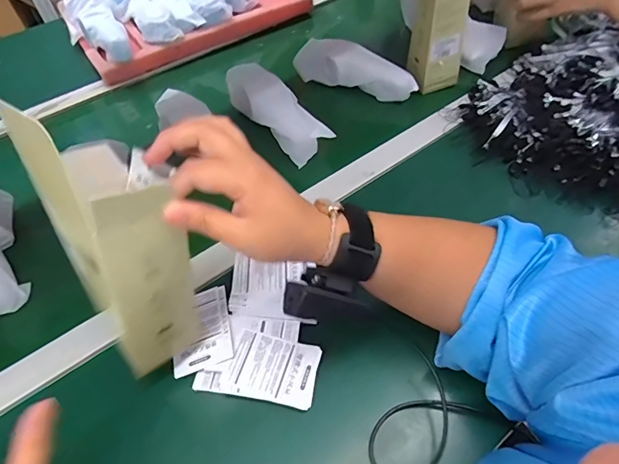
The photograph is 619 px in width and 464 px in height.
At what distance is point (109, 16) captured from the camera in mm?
749

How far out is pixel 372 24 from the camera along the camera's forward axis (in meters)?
1.274

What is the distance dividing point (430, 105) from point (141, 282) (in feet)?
1.780

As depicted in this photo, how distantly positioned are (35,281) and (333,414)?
14.58 inches

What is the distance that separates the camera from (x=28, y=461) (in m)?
0.264

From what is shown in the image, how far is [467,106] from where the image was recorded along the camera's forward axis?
60.9cm

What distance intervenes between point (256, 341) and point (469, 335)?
19.5 cm

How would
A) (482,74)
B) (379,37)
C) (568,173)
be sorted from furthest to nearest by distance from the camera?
(379,37) → (482,74) → (568,173)

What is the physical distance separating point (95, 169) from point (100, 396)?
262 mm

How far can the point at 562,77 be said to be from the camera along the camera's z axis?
1.915ft

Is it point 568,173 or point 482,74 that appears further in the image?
point 482,74

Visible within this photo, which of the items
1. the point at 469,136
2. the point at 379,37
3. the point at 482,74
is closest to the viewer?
the point at 469,136

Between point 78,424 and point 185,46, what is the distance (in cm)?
62.8

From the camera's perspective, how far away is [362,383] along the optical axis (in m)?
0.394

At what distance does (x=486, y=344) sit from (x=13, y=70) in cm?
93.6

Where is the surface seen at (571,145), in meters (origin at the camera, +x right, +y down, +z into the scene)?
(0.322, -0.106, 0.507)

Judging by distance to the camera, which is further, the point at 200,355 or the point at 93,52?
the point at 93,52

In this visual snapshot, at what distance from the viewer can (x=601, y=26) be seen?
632 mm

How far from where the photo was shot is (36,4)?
2.172m

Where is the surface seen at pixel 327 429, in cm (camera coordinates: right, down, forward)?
(1.7, 18.4, 38.4)

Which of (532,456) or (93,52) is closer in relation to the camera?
(532,456)

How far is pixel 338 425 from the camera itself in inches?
15.16

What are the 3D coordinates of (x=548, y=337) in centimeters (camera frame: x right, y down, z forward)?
(16.0, 7.1, 27.6)
